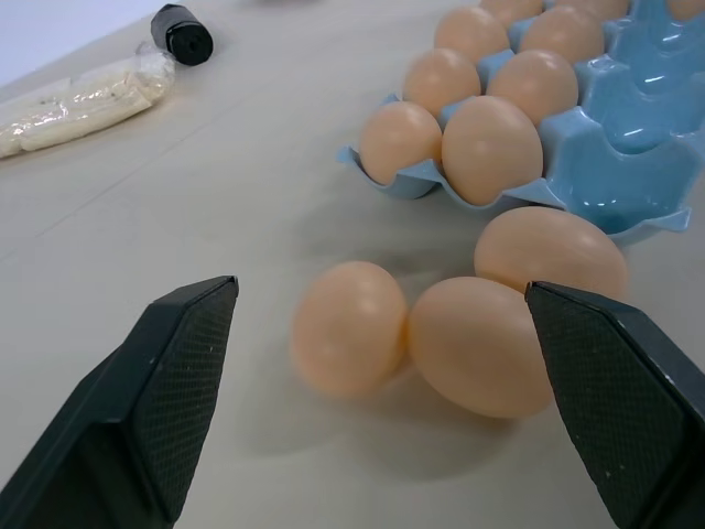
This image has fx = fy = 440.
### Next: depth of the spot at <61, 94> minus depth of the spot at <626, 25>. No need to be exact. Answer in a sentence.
Along the optical axis, the spot at <61, 94> is offset behind the spot at <626, 25> by 12 cm.

